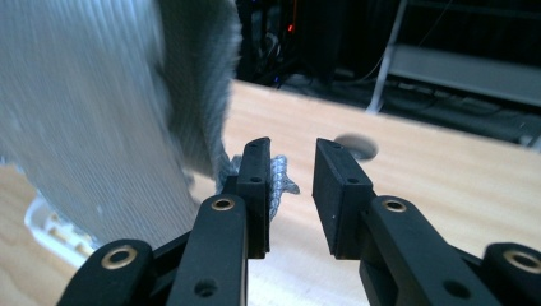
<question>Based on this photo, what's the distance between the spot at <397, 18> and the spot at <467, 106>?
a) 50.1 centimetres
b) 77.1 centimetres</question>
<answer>b) 77.1 centimetres</answer>
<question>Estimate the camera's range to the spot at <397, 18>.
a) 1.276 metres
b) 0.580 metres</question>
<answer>a) 1.276 metres</answer>
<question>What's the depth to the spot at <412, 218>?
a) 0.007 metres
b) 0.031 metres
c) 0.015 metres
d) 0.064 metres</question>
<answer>d) 0.064 metres</answer>
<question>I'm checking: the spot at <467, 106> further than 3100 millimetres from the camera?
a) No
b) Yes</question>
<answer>a) No</answer>
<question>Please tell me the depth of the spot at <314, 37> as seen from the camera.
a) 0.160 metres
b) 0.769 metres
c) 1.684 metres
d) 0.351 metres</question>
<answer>c) 1.684 metres</answer>
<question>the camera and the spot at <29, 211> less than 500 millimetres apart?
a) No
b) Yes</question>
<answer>b) Yes</answer>
